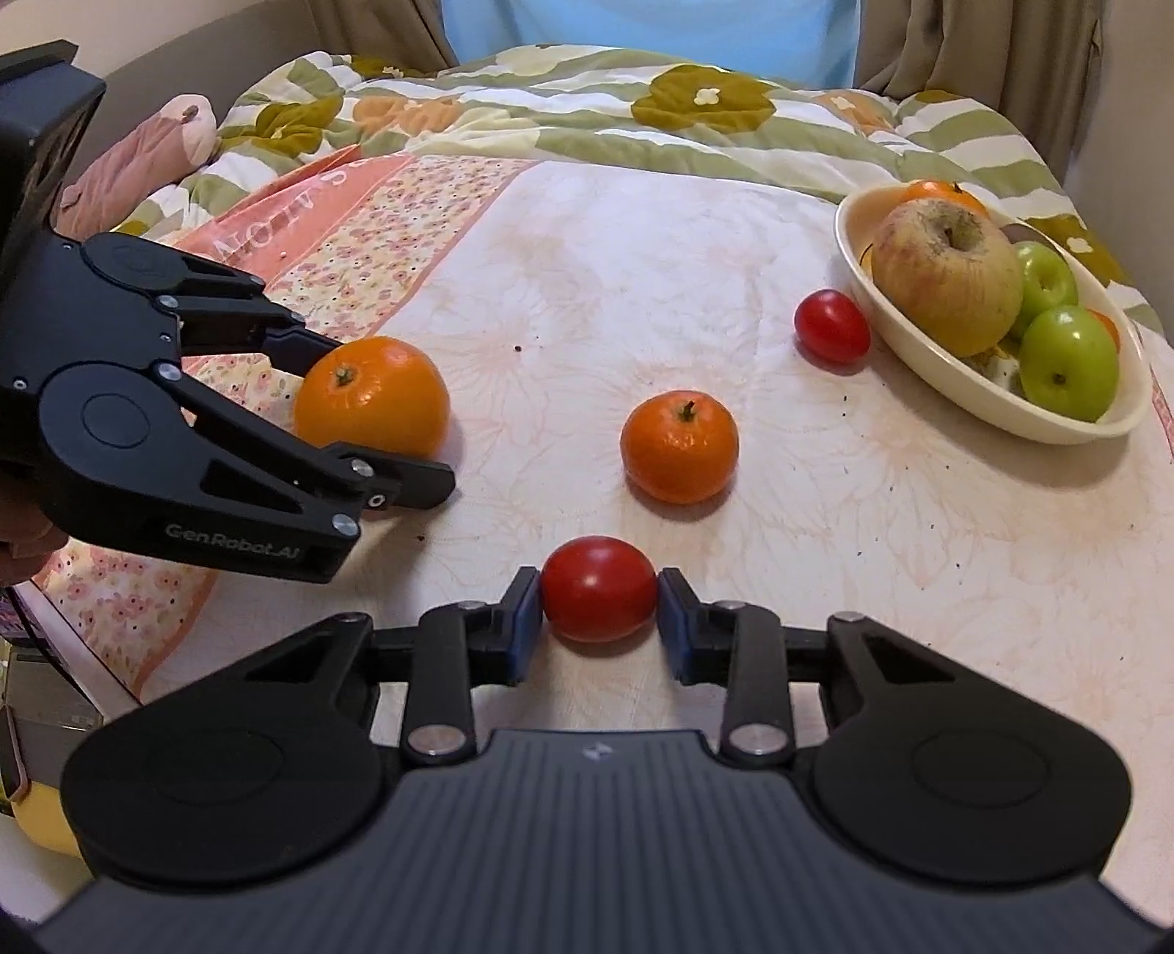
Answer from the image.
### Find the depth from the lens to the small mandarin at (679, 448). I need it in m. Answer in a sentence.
The z-distance from the camera to the small mandarin at (679, 448) is 0.170 m.

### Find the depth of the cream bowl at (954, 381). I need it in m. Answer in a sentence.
The z-distance from the camera to the cream bowl at (954, 381) is 0.183 m.

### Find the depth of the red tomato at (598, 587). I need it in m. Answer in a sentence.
The z-distance from the camera to the red tomato at (598, 587) is 0.131 m.

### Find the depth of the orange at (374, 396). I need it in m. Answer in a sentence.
The z-distance from the camera to the orange at (374, 396) is 0.167 m.

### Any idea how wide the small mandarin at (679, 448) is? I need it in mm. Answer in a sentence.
For the small mandarin at (679, 448), the width is 40 mm.

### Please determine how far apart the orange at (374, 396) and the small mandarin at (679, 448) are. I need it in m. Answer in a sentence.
The distance from the orange at (374, 396) to the small mandarin at (679, 448) is 0.099 m.

